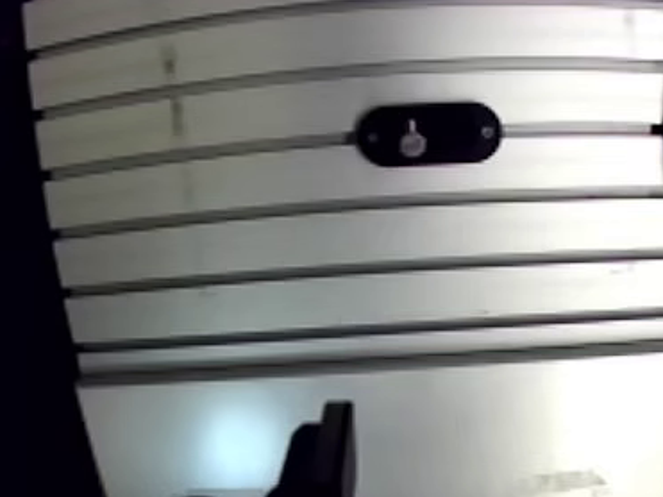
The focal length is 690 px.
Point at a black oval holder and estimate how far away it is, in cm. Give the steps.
Position in the image: (461, 133)
Opposite edges: (423, 104), (426, 165)
Apparent span = sqrt((426 - 423)**2 + (165 - 104)**2) = 61 px
Physical span ~ 4.5 cm
Depth = focal length * physical span / apparent span = 690 * 4.5 / 61 = 50.9 cm
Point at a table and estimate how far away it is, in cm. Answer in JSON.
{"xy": [453, 288], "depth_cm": 52.8}
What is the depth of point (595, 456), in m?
0.568
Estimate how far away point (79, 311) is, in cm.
52.8
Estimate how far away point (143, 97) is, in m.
0.475
